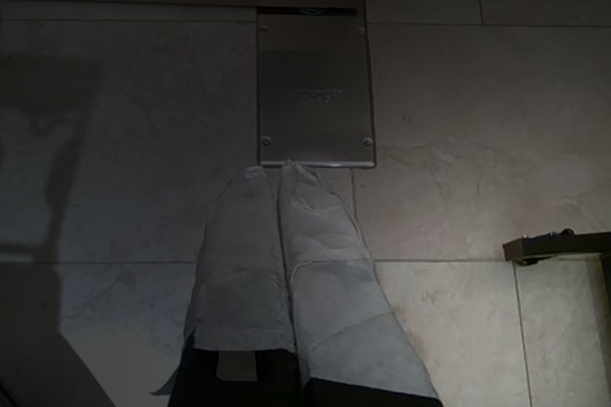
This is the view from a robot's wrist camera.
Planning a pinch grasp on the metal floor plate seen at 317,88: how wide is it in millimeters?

146 mm

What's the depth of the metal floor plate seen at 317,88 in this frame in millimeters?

793 mm

